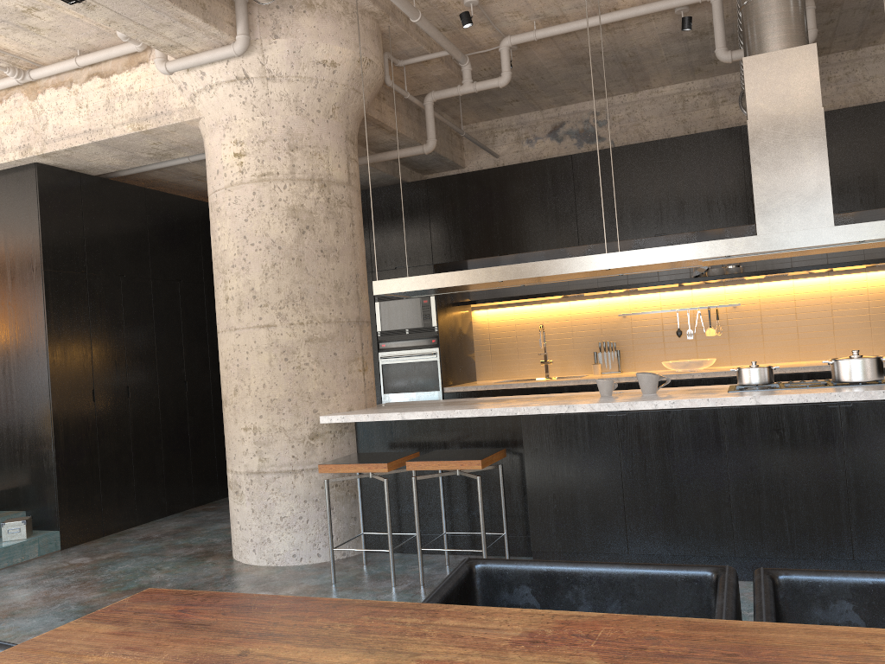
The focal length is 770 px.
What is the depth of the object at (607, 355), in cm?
780.7
